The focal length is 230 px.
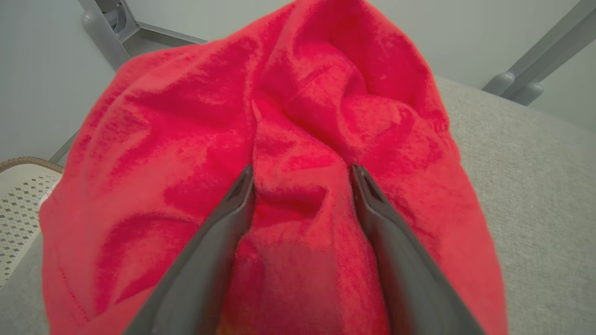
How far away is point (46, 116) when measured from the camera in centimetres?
38.9

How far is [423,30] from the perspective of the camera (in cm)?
43.2

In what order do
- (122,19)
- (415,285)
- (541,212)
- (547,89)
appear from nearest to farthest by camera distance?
(415,285) < (541,212) < (547,89) < (122,19)

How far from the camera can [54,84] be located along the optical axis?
0.38 metres

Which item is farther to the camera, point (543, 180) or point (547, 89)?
point (547, 89)

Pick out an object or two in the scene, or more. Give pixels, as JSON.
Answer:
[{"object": "red garment", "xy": [177, 139]}]

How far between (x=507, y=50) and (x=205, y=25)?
2.204ft

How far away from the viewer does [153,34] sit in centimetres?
66.5

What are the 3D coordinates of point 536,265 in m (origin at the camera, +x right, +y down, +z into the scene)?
(0.150, 0.066, 0.134)

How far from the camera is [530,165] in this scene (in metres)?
0.17

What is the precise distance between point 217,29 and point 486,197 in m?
0.65

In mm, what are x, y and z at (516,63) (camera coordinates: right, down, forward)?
(426, -190, 422)

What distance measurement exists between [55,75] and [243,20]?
382mm

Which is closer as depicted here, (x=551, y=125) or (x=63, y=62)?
(x=551, y=125)

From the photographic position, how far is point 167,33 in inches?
25.03

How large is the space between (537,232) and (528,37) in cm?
43.5

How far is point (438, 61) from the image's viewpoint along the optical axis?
468 mm

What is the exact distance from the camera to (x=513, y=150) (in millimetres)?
178
